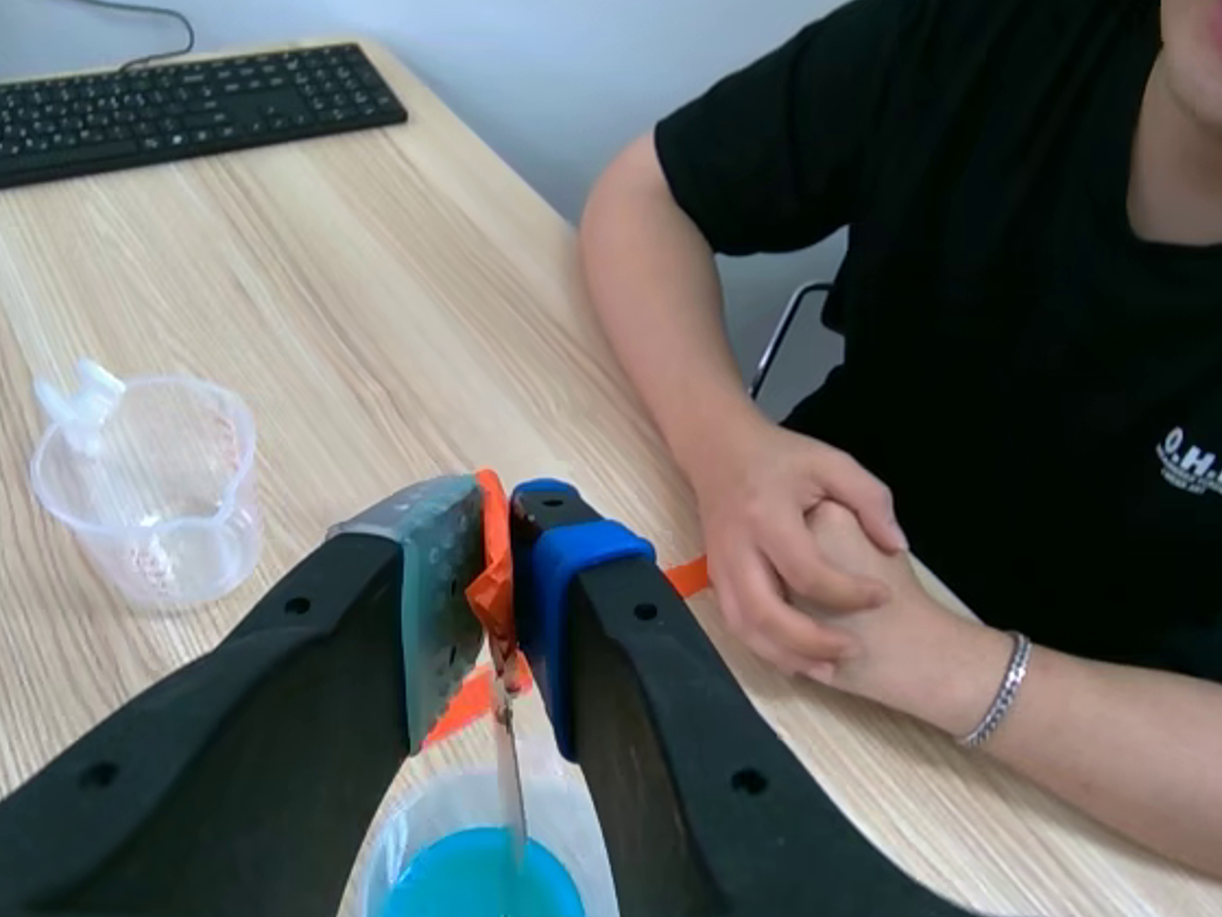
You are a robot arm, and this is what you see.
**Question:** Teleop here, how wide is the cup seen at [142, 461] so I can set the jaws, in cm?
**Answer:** That'd be about 9.2 centimeters.

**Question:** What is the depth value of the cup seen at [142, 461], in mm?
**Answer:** Looks like 431 millimeters.

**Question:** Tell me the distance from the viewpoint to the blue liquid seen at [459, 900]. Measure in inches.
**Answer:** 13.6 inches or so.

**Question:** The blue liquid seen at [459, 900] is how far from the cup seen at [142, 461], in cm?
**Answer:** Best guess: 26.5 centimeters.

